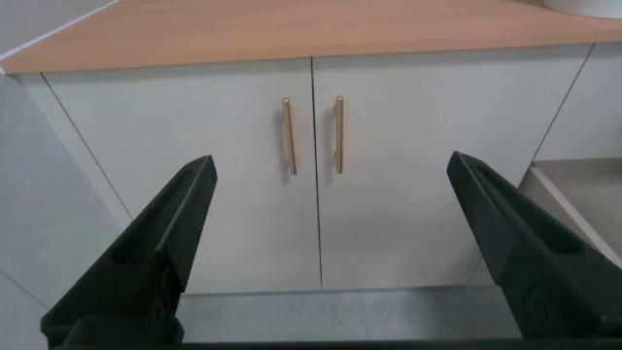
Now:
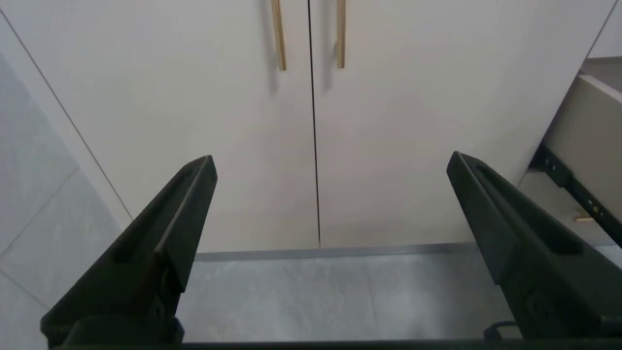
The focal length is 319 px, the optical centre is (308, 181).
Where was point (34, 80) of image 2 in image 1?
[95, 177]
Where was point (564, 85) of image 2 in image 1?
[518, 176]
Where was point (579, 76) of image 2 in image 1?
[531, 168]
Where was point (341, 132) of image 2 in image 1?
[340, 209]
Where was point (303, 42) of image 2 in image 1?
[310, 152]
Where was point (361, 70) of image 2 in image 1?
[355, 169]
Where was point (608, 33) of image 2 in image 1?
[548, 145]
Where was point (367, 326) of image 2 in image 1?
out of view
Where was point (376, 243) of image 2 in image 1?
[370, 284]
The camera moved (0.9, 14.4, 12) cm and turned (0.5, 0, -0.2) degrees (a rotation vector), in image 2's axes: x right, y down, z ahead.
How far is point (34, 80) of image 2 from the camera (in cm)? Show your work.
In image 1: (95, 177)
Lens distortion: small
Without the rotation = (95, 177) rotated by (-0.5, 0, 0.2) degrees = (95, 179)
Shift in y = 179 - 80 = 99 px
Pixels from centre = 179 - 181 = -2 px
Depth = (focal length * move down - pixels from centre * move ahead) / shift = (319 * 14.4 - (-2) * 12) / 99 = (4593.6 - (-24)) / 99 = 4617.6 / 99 = 46.6 cm
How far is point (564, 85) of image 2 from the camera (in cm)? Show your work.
In image 1: (518, 176)
Lens distortion: small
Without the rotation = (518, 176) rotated by (-0.5, 0, 0.2) degrees = (518, 180)
Shift in y = 180 - 85 = 95 px
Pixels from centre = 180 - 181 = -1 px
Depth = (focal length * move down - pixels from centre * move ahead) / shift = (319 * 14.4 - (-1) * 12) / 95 = (4593.6 - (-12)) / 95 = 4605.6 / 95 = 48.5 cm
